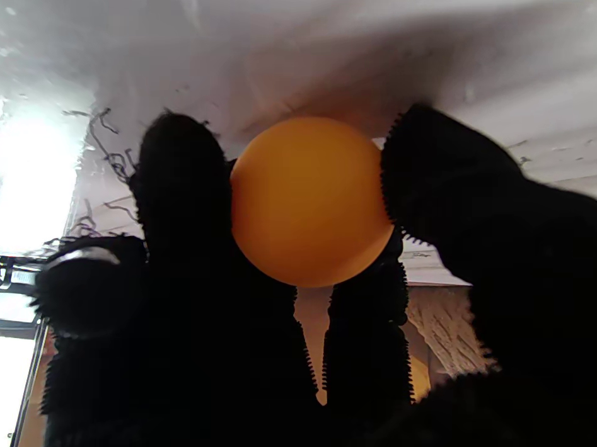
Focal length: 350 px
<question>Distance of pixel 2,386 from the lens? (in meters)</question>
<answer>2.784 meters.</answer>
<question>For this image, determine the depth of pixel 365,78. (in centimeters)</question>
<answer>7.0 centimeters.</answer>
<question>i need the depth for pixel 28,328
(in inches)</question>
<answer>115.7 inches.</answer>
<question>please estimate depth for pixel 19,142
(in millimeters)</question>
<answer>103 millimeters.</answer>
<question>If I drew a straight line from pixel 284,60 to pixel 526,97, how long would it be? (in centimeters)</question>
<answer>5.1 centimeters.</answer>
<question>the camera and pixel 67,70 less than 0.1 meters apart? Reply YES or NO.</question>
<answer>YES.</answer>
